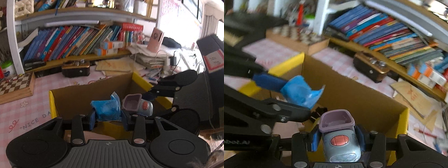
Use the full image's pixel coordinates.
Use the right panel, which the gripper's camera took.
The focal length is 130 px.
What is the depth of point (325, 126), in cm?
12.7
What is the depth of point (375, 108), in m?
0.24
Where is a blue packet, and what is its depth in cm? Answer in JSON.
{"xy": [302, 94], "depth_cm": 13.1}
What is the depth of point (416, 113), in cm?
38.3
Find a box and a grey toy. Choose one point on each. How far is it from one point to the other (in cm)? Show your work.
Box: pixel (356, 101), depth: about 25.3 cm
Grey toy: pixel (341, 142), depth: about 10.7 cm
Offset across the image: about 4.4 cm
Depth offset = 25.3 - 10.7 = 14.6 cm
Straight-line distance = sqrt(offset across the image^2 + depth offset^2) = sqrt(4.4^2 + 14.6^2) = 15.2 cm
